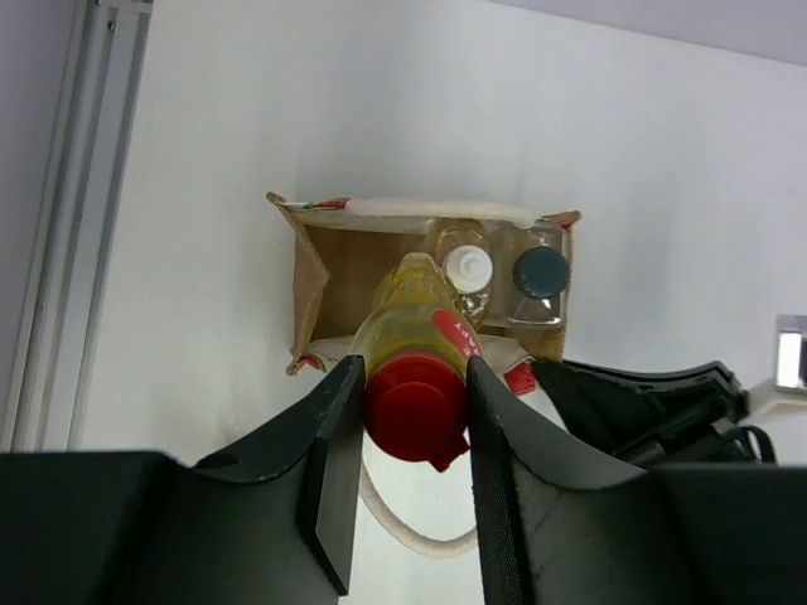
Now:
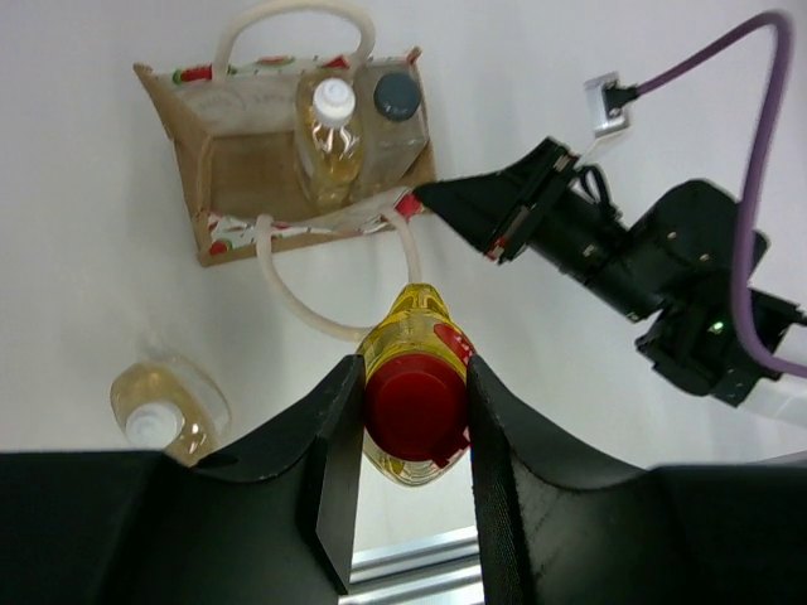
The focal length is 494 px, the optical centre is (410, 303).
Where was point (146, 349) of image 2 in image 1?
[225, 427]
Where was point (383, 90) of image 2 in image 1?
[525, 266]
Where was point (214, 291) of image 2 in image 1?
[301, 383]
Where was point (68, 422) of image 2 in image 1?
hidden
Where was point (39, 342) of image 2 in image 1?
[132, 397]
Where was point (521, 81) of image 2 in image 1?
[686, 213]
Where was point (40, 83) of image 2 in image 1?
[189, 145]
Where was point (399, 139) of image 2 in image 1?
[530, 315]
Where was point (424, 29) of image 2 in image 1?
[587, 138]
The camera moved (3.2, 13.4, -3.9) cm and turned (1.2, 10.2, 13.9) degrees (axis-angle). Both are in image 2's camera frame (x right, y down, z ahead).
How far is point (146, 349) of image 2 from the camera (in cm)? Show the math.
Match in image 1: (225, 427)
Lens distortion: small
Corrected for the turn = (225, 427) rotated by (-1.2, -10.2, -13.9) degrees = (157, 505)
Disparity in y = 505 - 349 = 156 px
Pixels from centre = 505 - 303 = 202 px
Depth = (focal length × move down - pixels from centre × move ahead) / disparity = (494 × 13.4 - 202 × (-3.9)) / 156 = (6619.6 - (-787.8)) / 156 = 7407.4 / 156 = 47.5 cm
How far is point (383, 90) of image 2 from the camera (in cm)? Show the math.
Match in image 1: (525, 266)
Lens distortion: small
Corrected for the turn = (525, 266) rotated by (-1.2, -10.2, -13.9) degrees = (425, 262)
Disparity in y = 262 - 90 = 172 px
Pixels from centre = 262 - 303 = -41 px
Depth = (focal length × move down - pixels from centre × move ahead) / disparity = (494 × 13.4 - (-41) × (-3.9)) / 172 = (6619.6 - 159.9) / 172 = 6459.7 / 172 = 37.6 cm
